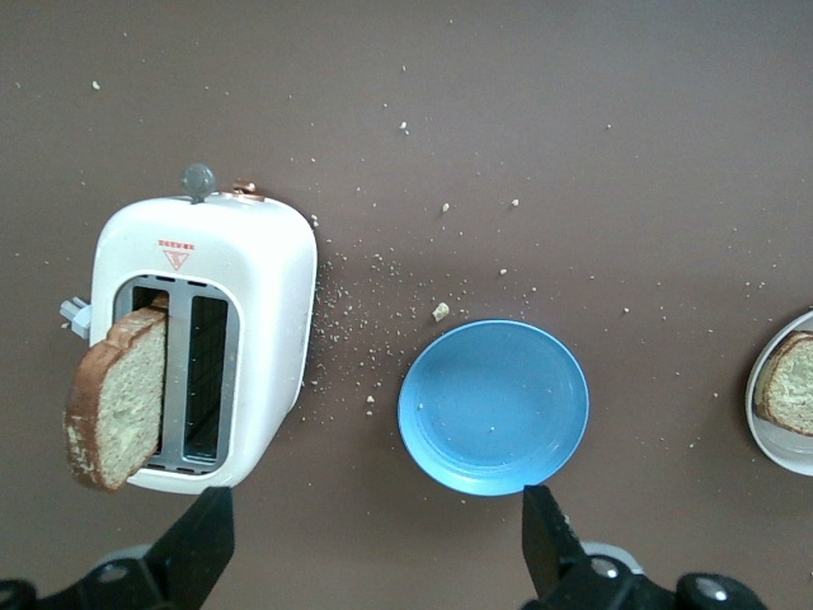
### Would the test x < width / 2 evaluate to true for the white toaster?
yes

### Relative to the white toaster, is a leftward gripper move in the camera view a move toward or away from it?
toward

